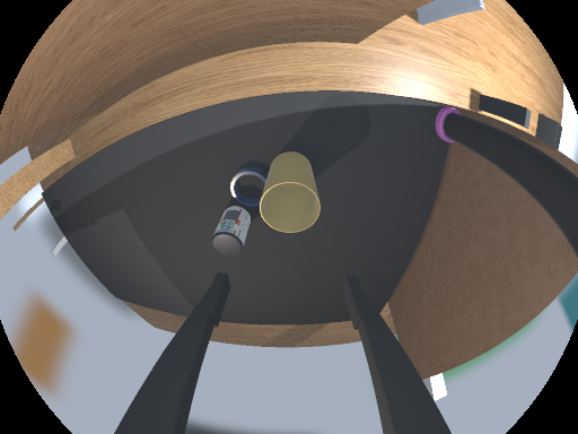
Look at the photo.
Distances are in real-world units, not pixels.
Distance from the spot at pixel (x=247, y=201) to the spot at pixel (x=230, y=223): 69 mm
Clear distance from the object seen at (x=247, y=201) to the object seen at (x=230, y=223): 22 mm
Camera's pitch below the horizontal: 54 degrees
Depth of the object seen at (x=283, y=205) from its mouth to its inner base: 149 mm
